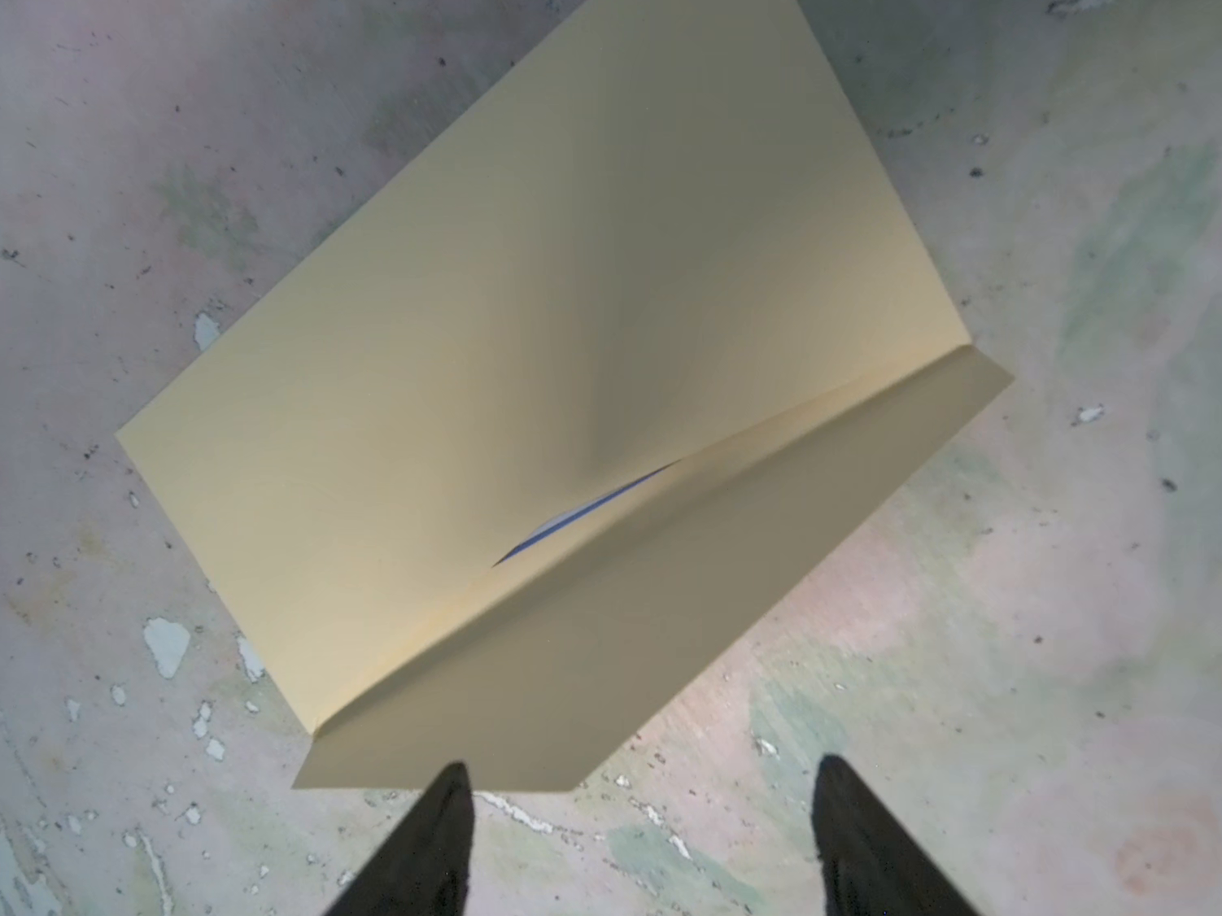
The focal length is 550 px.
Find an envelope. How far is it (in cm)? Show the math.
Position in the image: (519, 343)
Opposite edges: (272, 677), (865, 133)
Apparent span = √((865 − 272)² + (677 − 133)²) = 805 px
True span ≈ 22.2 cm
Distance = focal length × true span / apparent span = 550 × 22.2 / 805 = 15.2 cm
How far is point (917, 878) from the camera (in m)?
0.067
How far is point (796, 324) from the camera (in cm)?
13.1
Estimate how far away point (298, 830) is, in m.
0.190
